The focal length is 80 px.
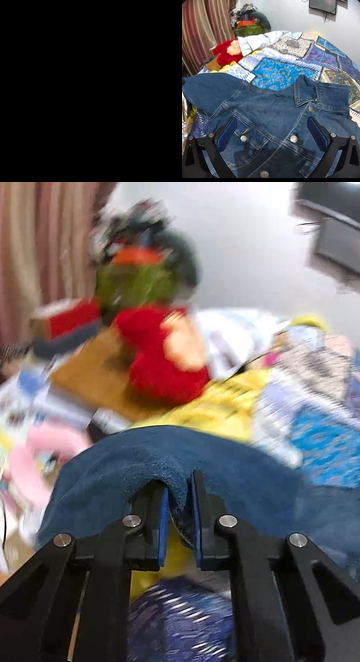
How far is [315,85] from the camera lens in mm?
232

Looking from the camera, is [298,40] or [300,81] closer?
[300,81]

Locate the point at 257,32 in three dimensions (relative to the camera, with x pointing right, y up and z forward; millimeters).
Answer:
(-253, 1048, 1295)

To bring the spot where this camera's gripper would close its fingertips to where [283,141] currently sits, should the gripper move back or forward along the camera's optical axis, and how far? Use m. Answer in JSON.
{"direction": "forward", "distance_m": 0.025}

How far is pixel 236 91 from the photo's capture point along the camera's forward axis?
0.276 metres

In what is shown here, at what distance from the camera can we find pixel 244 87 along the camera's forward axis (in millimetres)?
288

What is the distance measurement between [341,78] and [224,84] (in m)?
0.444

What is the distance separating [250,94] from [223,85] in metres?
0.112

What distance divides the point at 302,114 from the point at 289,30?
58.67 inches

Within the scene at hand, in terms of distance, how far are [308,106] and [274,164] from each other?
16.8 centimetres

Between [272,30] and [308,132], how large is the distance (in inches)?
67.75

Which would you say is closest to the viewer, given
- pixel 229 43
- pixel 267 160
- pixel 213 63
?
pixel 267 160

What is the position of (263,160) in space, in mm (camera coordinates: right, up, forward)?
(-15, -147, 127)

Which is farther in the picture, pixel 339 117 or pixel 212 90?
pixel 212 90

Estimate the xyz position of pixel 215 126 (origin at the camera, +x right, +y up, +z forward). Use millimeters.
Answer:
(-177, -117, 205)

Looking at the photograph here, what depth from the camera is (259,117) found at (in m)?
0.216

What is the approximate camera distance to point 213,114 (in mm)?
219

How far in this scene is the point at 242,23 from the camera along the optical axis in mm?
999

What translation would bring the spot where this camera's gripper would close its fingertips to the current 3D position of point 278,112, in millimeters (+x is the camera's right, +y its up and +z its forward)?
(18, -20, 93)

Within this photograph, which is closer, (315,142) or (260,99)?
(315,142)

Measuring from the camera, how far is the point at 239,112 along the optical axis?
0.753 ft

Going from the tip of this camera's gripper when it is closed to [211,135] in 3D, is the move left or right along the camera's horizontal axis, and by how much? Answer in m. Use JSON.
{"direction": "left", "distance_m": 0.062}

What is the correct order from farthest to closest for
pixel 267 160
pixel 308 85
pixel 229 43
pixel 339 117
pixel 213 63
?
pixel 213 63
pixel 229 43
pixel 308 85
pixel 339 117
pixel 267 160

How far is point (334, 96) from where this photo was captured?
0.628 ft

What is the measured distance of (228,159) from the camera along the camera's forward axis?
12.9 centimetres

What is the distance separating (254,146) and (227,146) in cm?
8.1

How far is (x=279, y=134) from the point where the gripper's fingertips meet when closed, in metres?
0.076
